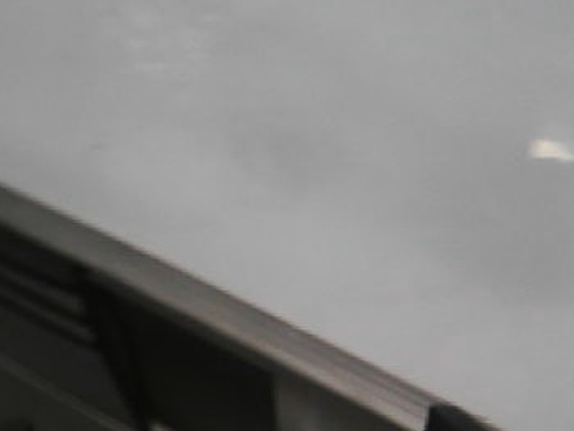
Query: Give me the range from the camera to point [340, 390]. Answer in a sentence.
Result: Measured from the camera, point [340, 390] is 0.332m away.
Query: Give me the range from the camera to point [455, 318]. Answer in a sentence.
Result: Measured from the camera, point [455, 318] is 0.312m away.
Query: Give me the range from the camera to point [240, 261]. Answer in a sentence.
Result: Measured from the camera, point [240, 261] is 0.345m away.
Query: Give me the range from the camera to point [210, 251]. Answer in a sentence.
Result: Measured from the camera, point [210, 251] is 0.350m away.
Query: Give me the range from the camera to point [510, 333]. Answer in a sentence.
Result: Measured from the camera, point [510, 333] is 0.304m away.
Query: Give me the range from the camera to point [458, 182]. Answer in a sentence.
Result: Measured from the camera, point [458, 182] is 0.304m away.
